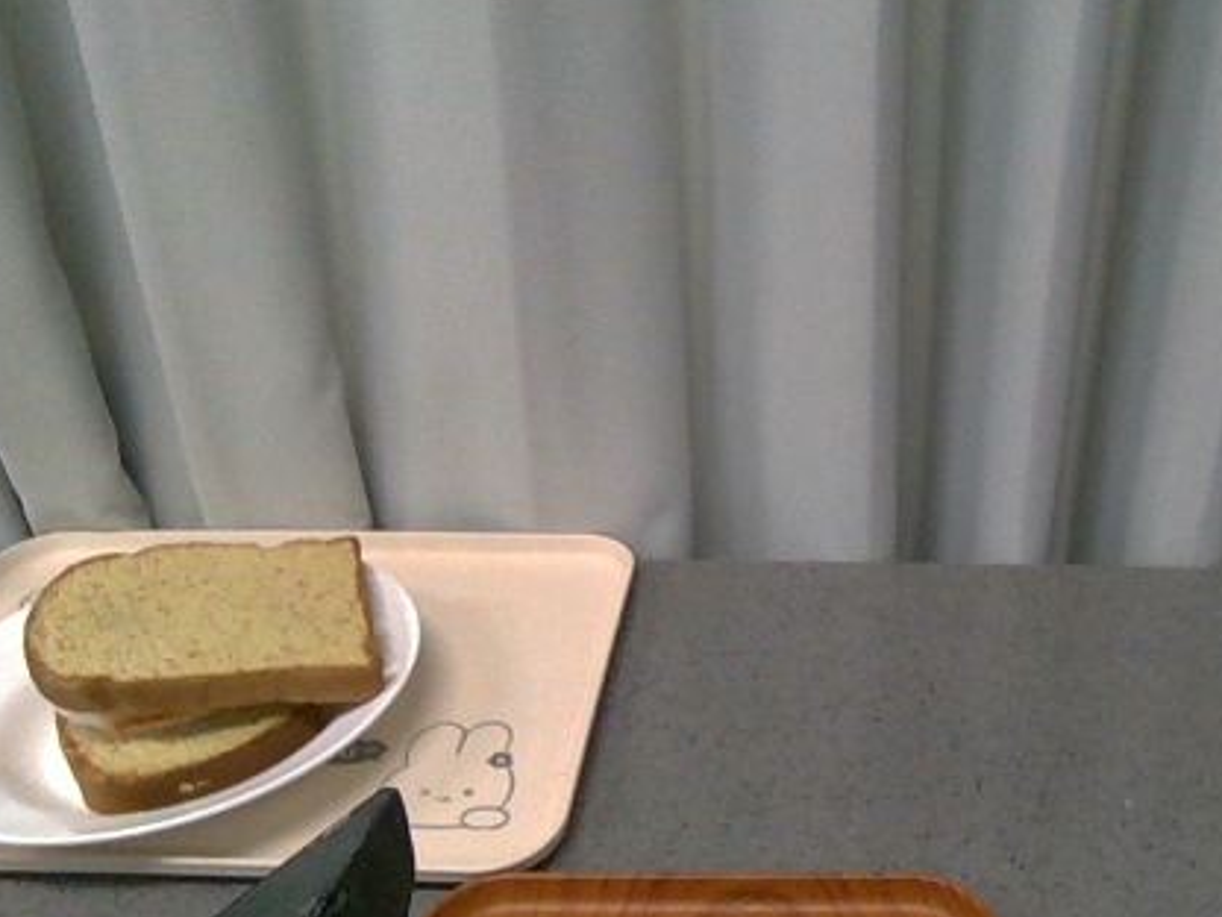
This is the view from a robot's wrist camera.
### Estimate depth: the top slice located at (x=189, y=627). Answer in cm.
Around 49.9 centimeters.

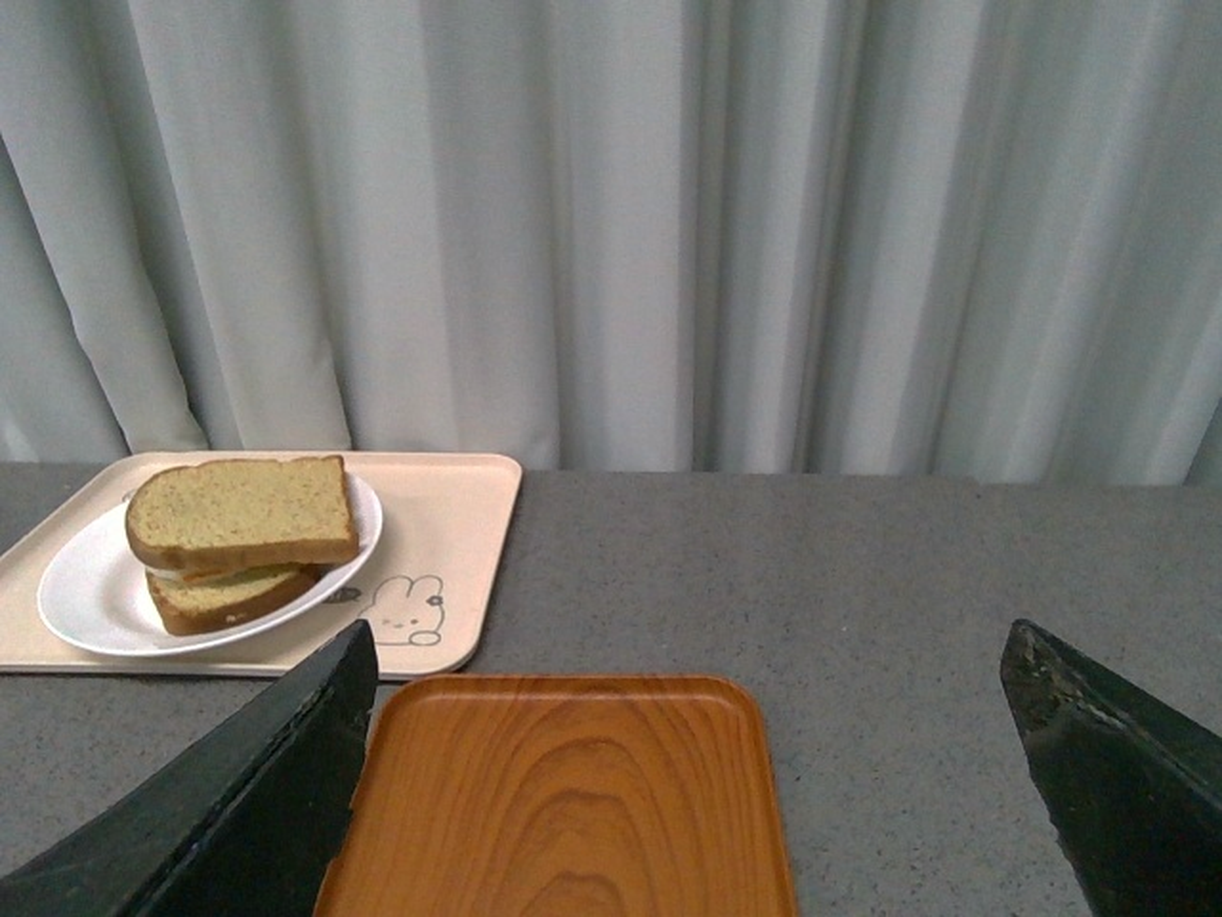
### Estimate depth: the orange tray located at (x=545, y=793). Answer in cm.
Around 40.0 centimeters.

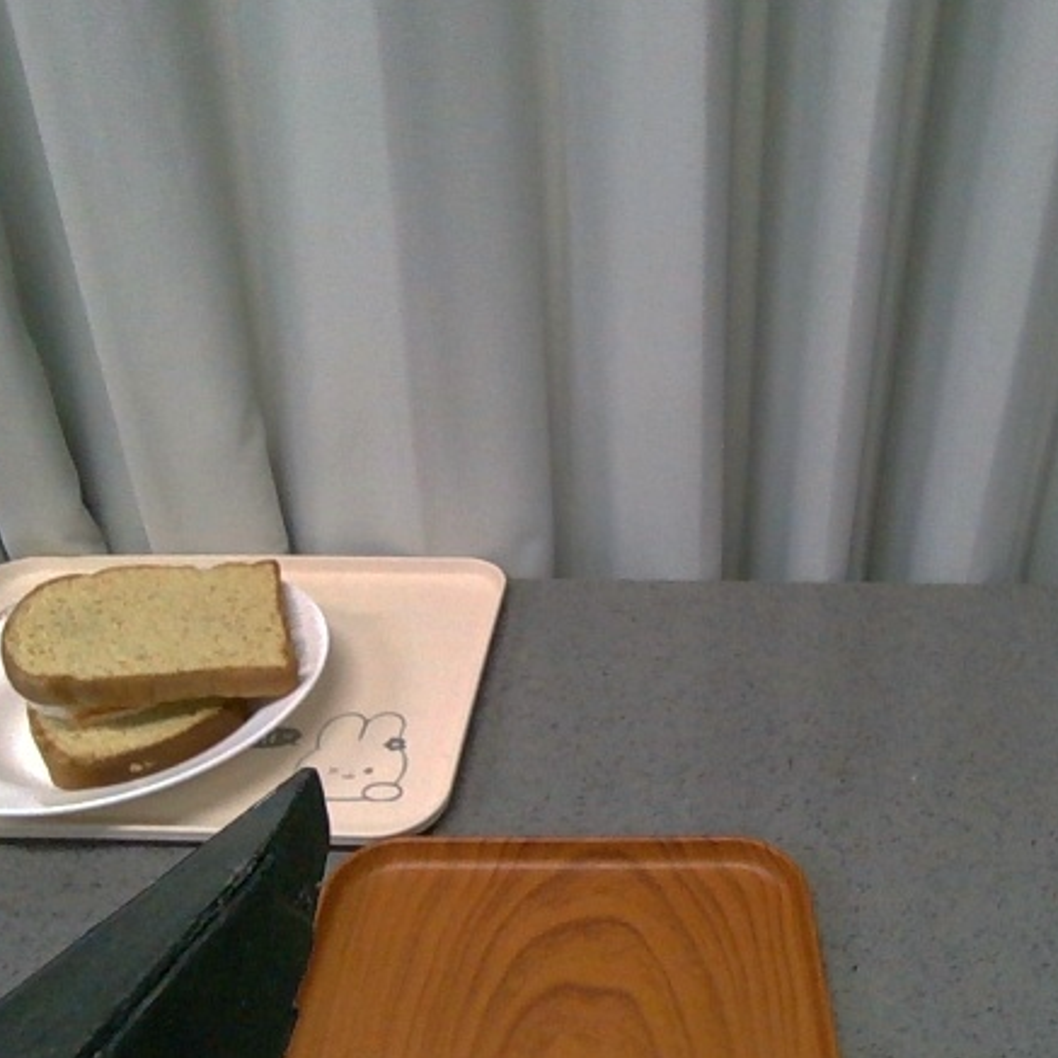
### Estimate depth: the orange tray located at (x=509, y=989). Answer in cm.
Around 40.0 centimeters.

